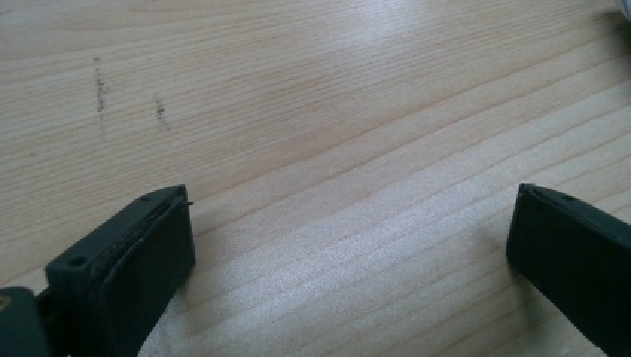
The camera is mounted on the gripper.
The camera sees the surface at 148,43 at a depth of 0.134 meters.
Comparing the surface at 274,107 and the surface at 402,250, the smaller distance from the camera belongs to the surface at 402,250.
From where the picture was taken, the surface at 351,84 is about 0.124 meters away.
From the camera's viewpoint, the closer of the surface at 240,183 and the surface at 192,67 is the surface at 240,183.
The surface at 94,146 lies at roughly 0.111 meters from the camera.
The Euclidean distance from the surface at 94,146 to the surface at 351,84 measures 0.095 meters.
